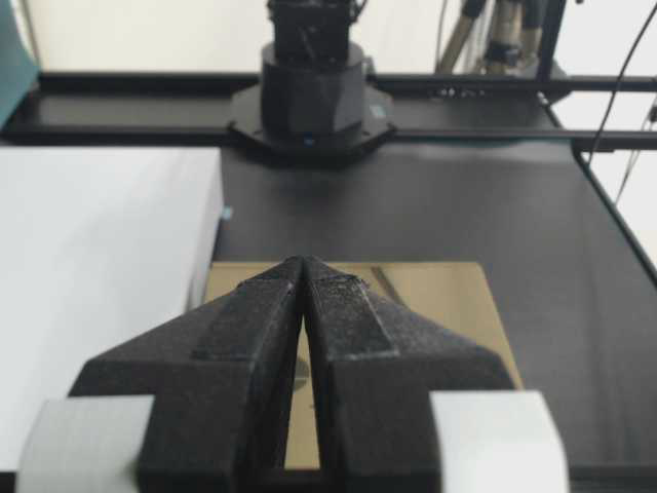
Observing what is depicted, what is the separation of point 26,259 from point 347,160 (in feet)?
1.171

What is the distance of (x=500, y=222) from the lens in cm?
56.7

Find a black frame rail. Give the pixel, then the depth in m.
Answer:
(607, 140), 0.726 m

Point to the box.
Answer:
(452, 308)

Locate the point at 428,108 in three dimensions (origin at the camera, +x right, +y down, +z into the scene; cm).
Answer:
(13.5, -16.2, 78.8)

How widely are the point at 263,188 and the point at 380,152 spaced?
0.148 metres

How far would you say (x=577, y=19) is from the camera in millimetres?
1824

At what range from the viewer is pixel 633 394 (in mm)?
393

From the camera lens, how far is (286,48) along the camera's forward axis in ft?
1.961

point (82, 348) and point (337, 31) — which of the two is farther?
point (337, 31)

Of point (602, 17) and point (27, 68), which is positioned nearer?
point (27, 68)

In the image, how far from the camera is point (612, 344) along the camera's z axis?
1.416 feet

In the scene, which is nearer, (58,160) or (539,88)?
(58,160)

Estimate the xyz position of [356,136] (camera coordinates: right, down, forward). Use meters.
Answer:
(0.039, -0.105, 0.645)

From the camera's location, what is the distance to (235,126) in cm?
65.8

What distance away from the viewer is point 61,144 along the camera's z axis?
673 mm

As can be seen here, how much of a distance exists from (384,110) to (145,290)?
1.367 ft

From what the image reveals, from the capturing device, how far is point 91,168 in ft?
1.620

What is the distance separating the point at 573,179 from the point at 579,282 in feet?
0.620
